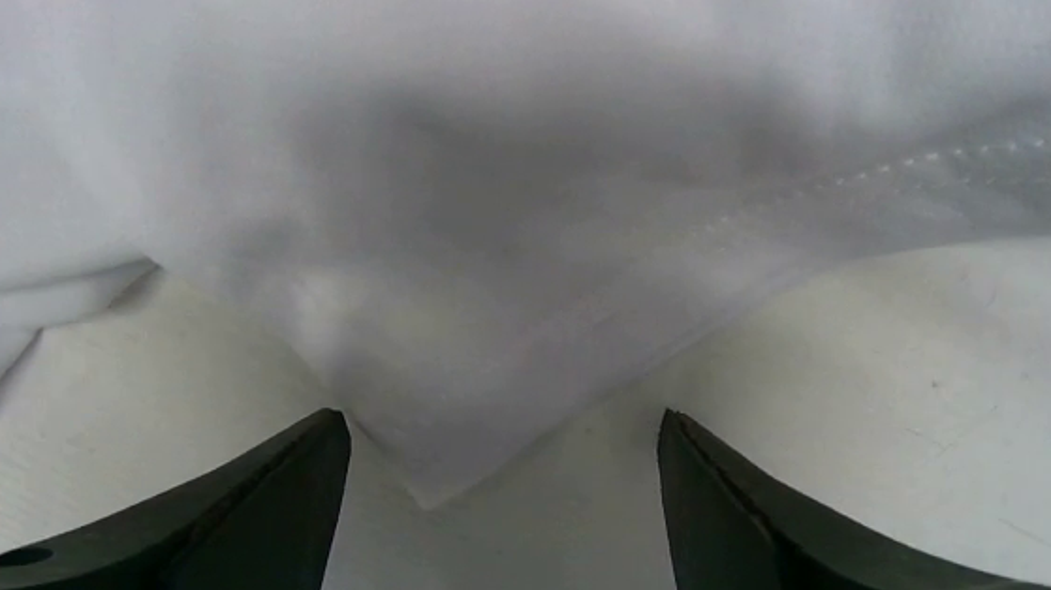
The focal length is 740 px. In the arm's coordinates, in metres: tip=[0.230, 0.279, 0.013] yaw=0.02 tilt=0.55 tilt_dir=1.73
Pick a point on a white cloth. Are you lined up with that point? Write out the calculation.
White cloth: at (497, 139)
Going straight down, the gripper lands at: (501, 431)
Error right in the picture: about 0.000 m
Error up in the picture: about 0.057 m
Picture right, in the arm's axes = (cos(yaw), sin(yaw)) = (cos(0.02), sin(0.02)) = (1.000, 0.020)
Picture up, in the arm's axes = (-sin(yaw), cos(yaw)) = (-0.020, 1.000)
Move = error right * picture right + error up * picture up = 0.000 * (1.000, 0.020) + 0.057 * (-0.020, 1.000) = (-0.001, 0.057) m
New position = tip + move = (0.230, 0.279) + (-0.001, 0.057) = (0.229, 0.336) m
Length of the move = sqrt((-0.001)^2 + 0.057^2) = 0.057 m
Lined up (within 0.02 m)? 0.057 >= 0.02, so no
